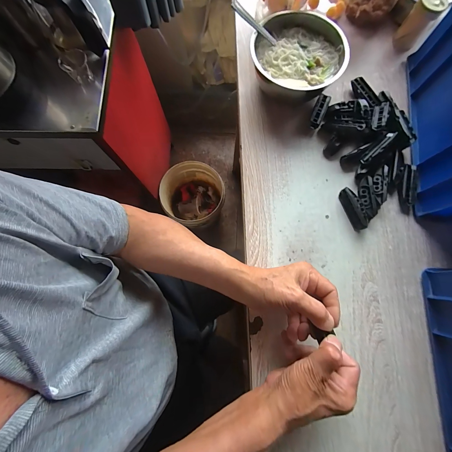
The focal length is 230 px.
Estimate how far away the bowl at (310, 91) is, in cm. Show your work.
Opposite edges: (250, 56), (350, 56)
Real size ≈ 17.6 cm
Size in pixels = 350 - 250 = 100 px
Depth = focal length * real size / size in pixels = 230 * 17.6 / 100 = 40.5 cm
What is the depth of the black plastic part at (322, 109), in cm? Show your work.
Opposite edges: (325, 94), (312, 129)
Real size ≈ 6.6 cm
Size in pixels = sqrt((325 - 312)^2 + (129 - 94)^2) = 37 px
Depth = focal length * real size / size in pixels = 230 * 6.6 / 37 = 41.0 cm
